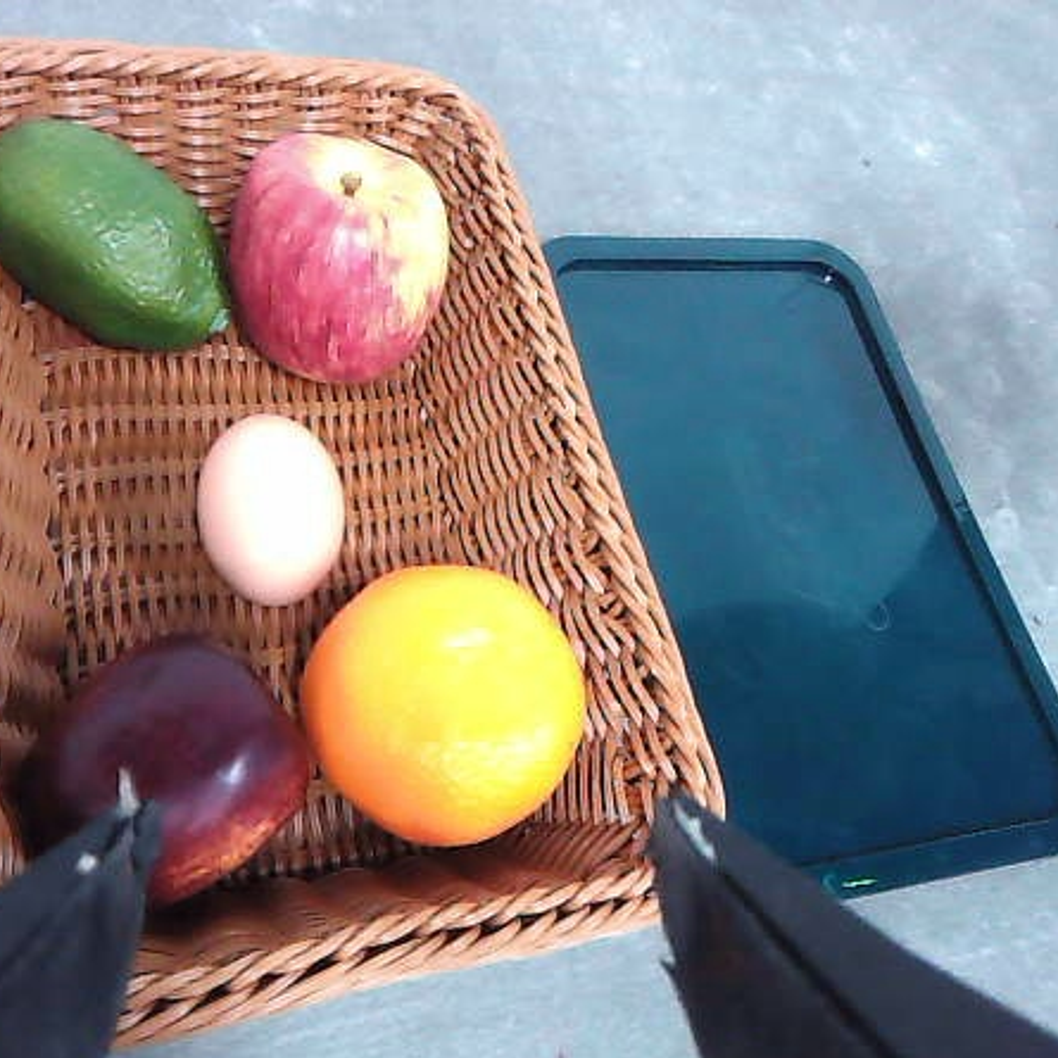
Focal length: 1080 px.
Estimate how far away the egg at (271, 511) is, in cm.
32.2
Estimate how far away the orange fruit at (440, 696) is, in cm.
28.2
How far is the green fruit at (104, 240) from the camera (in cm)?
33.5
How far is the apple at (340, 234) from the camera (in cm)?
33.3
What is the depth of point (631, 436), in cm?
41.6
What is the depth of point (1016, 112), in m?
0.586
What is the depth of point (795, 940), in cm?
9.1
